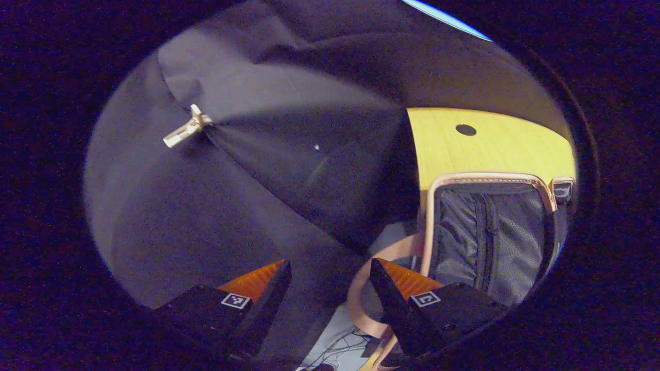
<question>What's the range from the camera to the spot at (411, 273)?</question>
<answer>Estimated at 102 mm.</answer>
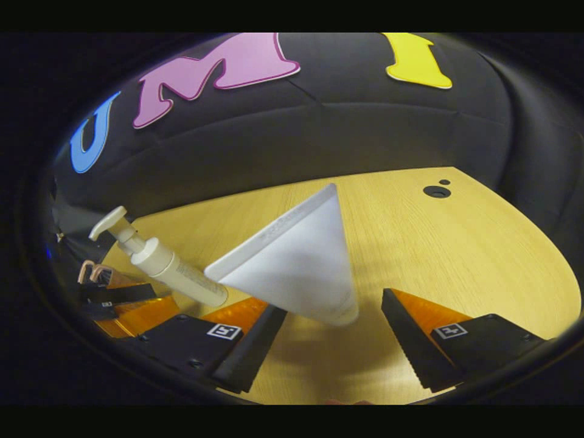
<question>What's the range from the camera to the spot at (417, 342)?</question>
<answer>Estimated at 55 mm.</answer>
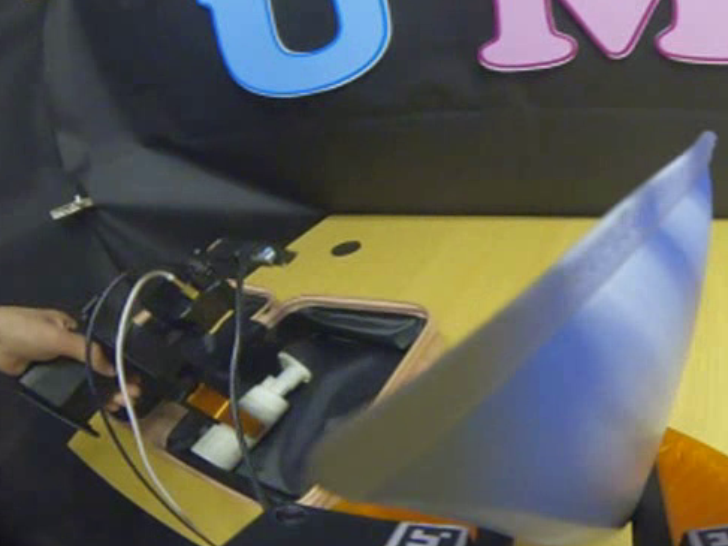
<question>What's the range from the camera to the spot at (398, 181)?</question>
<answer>Estimated at 757 mm.</answer>
